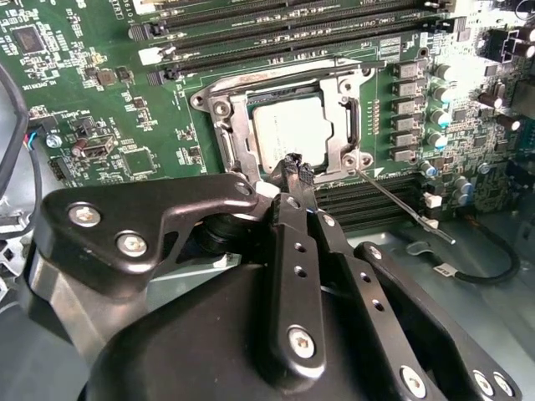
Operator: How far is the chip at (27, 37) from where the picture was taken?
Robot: 16 cm
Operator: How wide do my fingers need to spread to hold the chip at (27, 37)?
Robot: 1 cm
